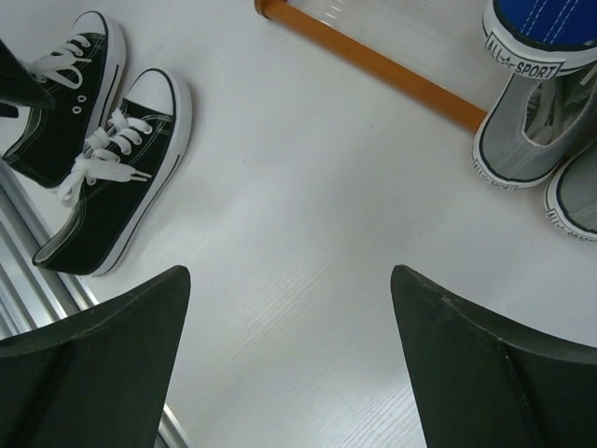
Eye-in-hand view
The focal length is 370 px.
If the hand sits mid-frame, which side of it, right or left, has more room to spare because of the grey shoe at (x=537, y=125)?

left

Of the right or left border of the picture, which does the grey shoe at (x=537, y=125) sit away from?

left

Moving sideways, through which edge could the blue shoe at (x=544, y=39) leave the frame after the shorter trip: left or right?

right

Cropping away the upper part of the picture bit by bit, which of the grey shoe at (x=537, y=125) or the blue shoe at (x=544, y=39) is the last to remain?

the grey shoe

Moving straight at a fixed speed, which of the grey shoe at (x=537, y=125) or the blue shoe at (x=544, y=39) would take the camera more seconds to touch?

the grey shoe

